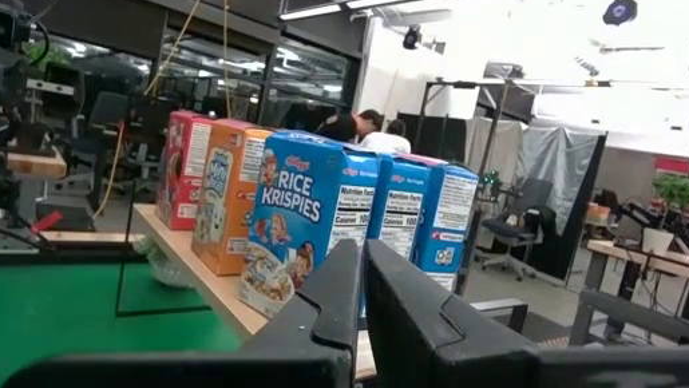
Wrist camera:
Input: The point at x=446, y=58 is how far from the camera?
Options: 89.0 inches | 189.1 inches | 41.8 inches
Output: 189.1 inches
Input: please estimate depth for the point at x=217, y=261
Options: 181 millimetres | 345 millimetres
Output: 345 millimetres
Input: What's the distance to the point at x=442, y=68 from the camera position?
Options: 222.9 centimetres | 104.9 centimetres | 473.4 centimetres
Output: 473.4 centimetres
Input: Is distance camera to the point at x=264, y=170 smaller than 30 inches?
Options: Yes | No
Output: Yes
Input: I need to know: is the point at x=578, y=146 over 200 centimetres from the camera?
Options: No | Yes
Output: Yes
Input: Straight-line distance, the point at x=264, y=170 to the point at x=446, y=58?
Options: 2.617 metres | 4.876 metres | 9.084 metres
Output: 4.876 metres
